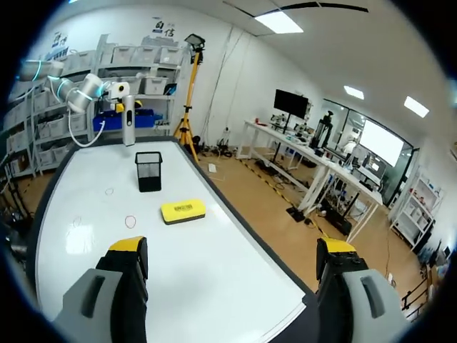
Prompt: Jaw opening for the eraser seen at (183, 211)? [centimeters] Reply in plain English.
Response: The eraser seen at (183, 211) is approximately 5.4cm in width.

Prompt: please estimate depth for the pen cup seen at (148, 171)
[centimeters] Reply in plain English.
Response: The camera is separated from the pen cup seen at (148, 171) by 36.7cm.

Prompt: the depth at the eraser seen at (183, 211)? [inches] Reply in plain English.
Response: Looking through the camera, the eraser seen at (183, 211) is about 13.4in away.

